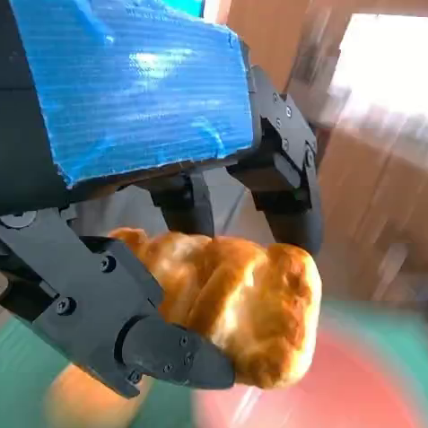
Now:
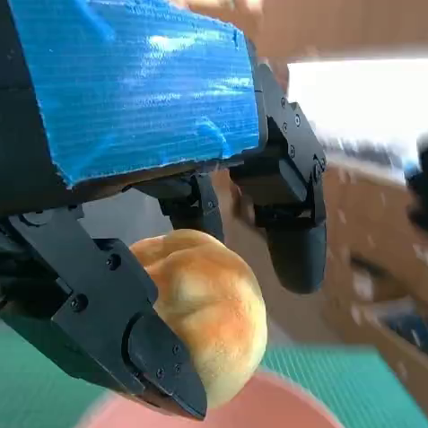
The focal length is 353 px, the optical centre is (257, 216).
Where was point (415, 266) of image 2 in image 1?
out of view
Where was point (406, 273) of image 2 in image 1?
out of view
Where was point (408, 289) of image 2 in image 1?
out of view
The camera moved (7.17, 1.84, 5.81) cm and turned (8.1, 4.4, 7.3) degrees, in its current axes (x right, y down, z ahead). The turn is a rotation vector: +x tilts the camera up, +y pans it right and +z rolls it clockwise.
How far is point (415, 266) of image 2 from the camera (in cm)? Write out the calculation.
Match in image 1: out of view, so can't triangulate
Depth by eye ≈ 177.2 cm
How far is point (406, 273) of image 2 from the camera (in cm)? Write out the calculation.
Match in image 1: out of view, so can't triangulate
Depth by eye ≈ 181.7 cm
